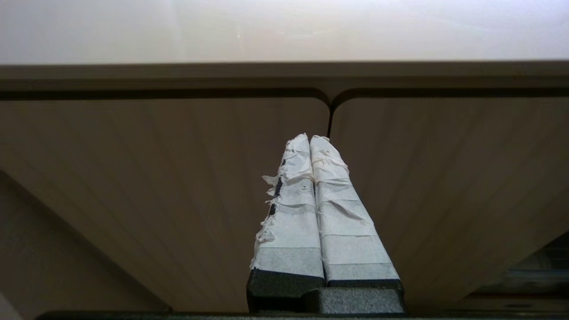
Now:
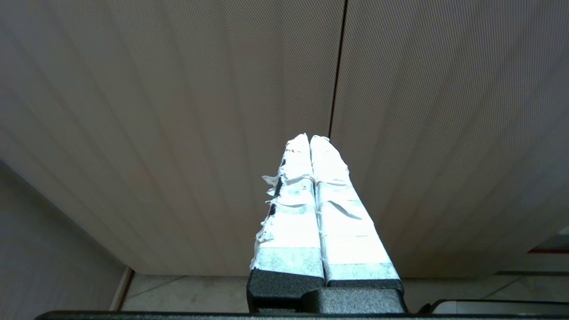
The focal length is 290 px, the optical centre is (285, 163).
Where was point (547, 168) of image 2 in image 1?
out of view
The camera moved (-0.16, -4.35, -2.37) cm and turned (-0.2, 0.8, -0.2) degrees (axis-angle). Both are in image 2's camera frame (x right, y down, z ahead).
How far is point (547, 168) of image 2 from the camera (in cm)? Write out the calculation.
Same point in image 1: out of view, so can't triangulate
Estimated depth ≈ 38.7 cm
